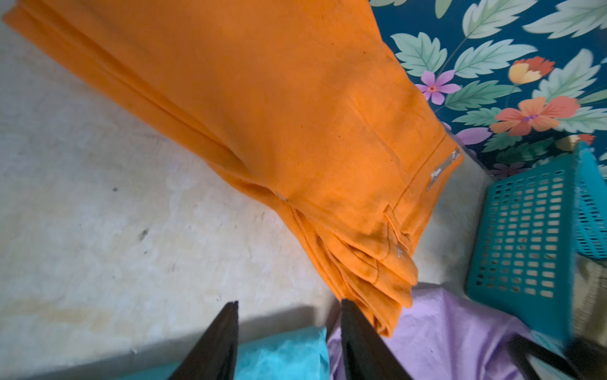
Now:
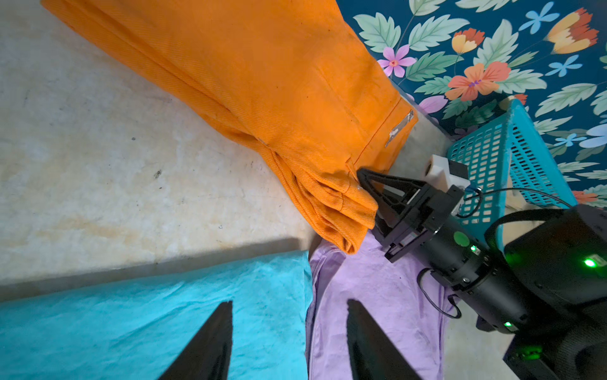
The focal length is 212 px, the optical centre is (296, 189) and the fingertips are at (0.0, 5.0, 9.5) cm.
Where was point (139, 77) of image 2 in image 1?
[128, 112]
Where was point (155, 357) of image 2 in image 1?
out of view
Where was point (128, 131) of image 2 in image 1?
[108, 180]
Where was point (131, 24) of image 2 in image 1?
[118, 51]
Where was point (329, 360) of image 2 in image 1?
out of view
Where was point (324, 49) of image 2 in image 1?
[359, 76]
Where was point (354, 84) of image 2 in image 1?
[394, 116]
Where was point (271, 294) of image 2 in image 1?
out of view
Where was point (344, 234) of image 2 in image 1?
[377, 314]
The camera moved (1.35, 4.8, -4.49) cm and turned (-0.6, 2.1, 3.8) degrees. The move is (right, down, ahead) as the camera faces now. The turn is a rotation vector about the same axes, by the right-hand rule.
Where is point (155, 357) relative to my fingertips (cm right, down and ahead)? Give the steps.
In image 1: out of view, so can't triangulate
Depth by eye: about 15.7 cm
Right of the camera: about -10.5 cm
Down from the camera: about 11.7 cm
From the fingertips = (right, down, depth) - fingertips = (-10.5, 11.7, 15.7) - (0.0, 5.0, 9.5) = (-10.5, 6.7, 6.2) cm
Between the fingers? no
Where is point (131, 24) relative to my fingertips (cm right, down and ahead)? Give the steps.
In image 1: (118, 51)
Lens distortion: small
With the camera's turn undone = (118, 51) rotated by (0.6, -2.1, -3.8) degrees = (94, 56)
Shift in x = 94 - 131 = -37 px
Pixels from centre = 94 - 296 = -202 px
Depth = (focal length * move right - pixels from centre * move ahead) / shift = (212 * 1.35 - (-202) * (-4.49)) / (-37) = (286.2 - 906.98) / (-37) = -620.78 / (-37) = 16.8 cm
Right of the camera: about -13.1 cm
Down from the camera: about -12.3 cm
From the fingertips = (right, down, depth) - fingertips = (-13.1, -12.3, 16.8) - (0.0, 5.0, 9.5) = (-13.1, -17.3, 7.3) cm
Between the fingers? no
